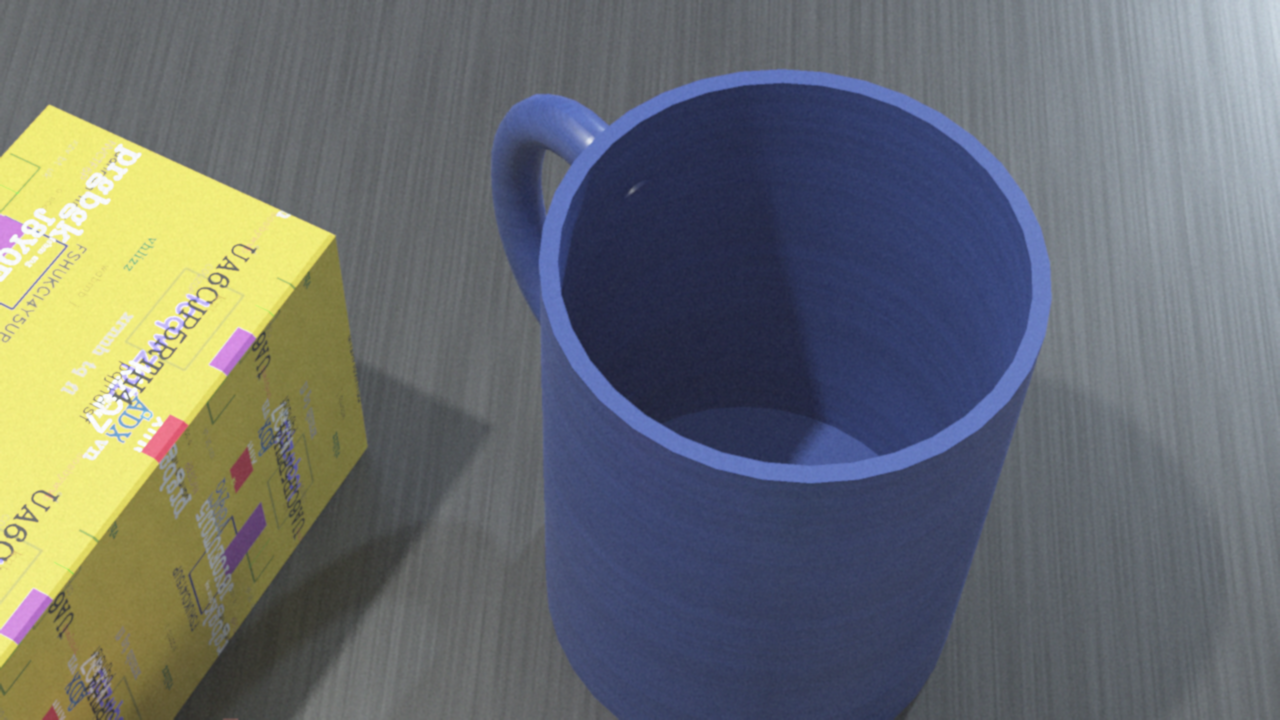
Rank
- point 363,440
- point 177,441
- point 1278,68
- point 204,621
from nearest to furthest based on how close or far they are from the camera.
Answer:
1. point 177,441
2. point 204,621
3. point 363,440
4. point 1278,68

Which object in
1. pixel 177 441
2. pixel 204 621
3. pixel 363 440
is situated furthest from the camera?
pixel 363 440

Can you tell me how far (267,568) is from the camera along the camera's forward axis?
1.379ft

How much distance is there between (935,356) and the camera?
1.312 ft

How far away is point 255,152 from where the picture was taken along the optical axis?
488mm

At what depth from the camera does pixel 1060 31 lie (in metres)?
0.52

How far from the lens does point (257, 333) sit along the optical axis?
371mm

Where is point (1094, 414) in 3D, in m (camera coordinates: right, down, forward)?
(0.097, 0.012, 0.453)

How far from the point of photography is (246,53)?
0.50m

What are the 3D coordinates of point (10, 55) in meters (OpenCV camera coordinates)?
(-0.149, -0.072, 0.502)

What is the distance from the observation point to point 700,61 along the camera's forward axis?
1.662 feet

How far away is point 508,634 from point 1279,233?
0.20m

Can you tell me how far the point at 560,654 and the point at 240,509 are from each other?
0.229 ft

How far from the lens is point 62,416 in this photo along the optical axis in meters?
0.36

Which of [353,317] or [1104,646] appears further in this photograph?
[353,317]

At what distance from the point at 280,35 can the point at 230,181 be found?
0.04 metres

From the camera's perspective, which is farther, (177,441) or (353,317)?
(353,317)

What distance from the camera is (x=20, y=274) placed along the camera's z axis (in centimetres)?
37.6

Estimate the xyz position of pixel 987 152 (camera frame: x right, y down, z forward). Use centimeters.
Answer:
(5.8, -3.5, 35.5)

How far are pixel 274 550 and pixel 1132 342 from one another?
19.0 cm

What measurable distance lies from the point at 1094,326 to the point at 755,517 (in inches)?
6.45

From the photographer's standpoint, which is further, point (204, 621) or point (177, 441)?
point (204, 621)

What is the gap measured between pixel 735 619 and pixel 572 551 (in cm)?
3.6
